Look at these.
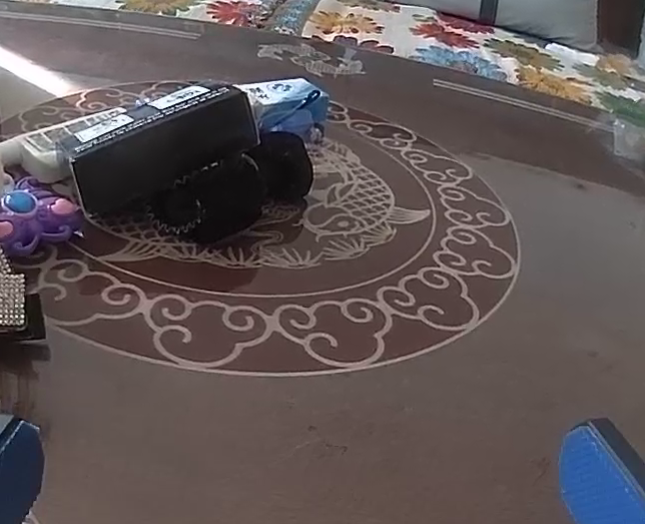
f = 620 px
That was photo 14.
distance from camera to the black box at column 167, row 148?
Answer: 0.304 metres.
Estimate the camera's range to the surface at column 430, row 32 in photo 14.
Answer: 1.056 metres.
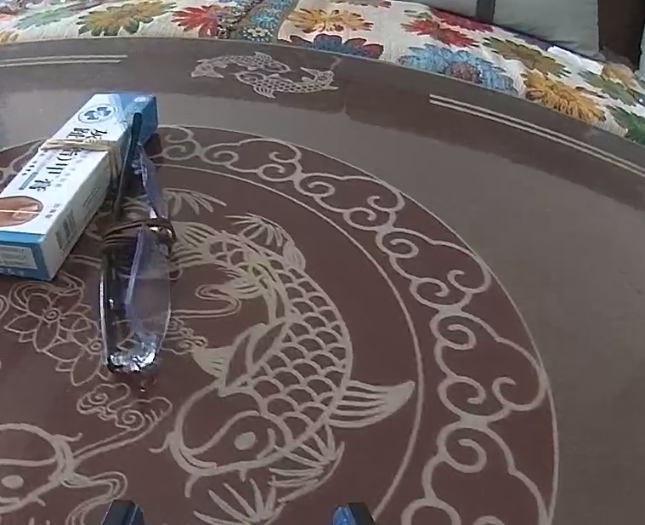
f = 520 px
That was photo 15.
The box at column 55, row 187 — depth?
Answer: 0.208 metres.
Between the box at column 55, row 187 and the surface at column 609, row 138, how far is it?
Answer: 0.430 metres.
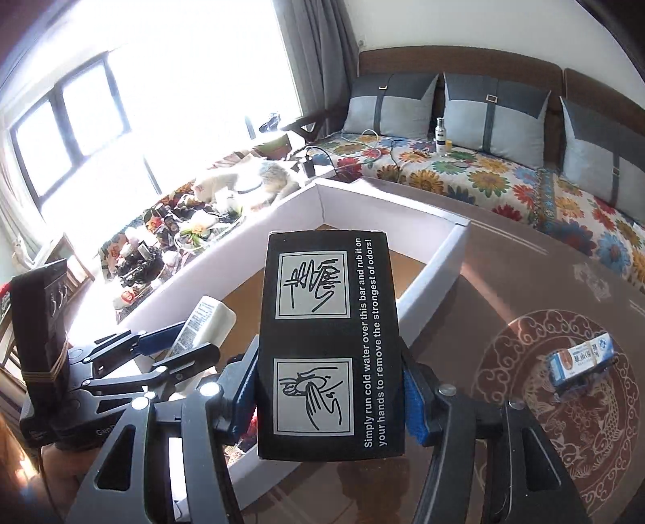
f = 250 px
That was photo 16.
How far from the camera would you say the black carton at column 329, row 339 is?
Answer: 0.095 metres.
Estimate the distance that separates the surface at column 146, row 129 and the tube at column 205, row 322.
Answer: 2.994 metres.
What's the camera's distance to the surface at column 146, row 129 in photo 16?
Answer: 1.956 metres.
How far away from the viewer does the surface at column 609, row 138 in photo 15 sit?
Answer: 0.410 metres.
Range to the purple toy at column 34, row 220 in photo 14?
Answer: 0.280 metres.
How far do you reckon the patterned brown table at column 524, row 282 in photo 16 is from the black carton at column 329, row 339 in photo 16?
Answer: 0.394 metres.
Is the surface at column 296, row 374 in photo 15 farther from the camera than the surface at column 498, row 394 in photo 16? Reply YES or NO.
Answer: NO.
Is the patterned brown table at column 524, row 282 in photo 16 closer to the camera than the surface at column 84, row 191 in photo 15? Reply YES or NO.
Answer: NO.
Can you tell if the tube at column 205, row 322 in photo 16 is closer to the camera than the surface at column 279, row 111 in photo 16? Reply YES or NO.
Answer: YES.
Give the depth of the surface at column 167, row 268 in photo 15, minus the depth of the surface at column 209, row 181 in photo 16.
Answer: -0.668 metres.
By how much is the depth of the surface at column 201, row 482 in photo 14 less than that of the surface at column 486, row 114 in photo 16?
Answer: 0.591 metres.
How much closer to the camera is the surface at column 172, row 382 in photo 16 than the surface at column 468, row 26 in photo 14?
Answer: 1.063 metres.
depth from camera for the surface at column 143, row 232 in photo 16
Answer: 0.818 metres.
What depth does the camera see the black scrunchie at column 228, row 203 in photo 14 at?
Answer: 0.305 metres.
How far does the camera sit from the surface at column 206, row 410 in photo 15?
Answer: 0.159 metres.
